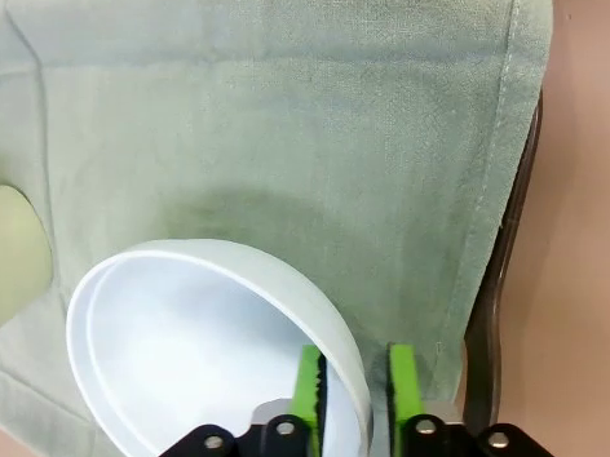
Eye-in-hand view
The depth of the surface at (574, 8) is 0.117 meters.
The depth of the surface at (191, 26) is 0.151 meters.
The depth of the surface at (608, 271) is 0.139 meters.
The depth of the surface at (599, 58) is 0.120 meters.
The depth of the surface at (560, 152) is 0.134 meters.
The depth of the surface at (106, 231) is 0.204 meters.
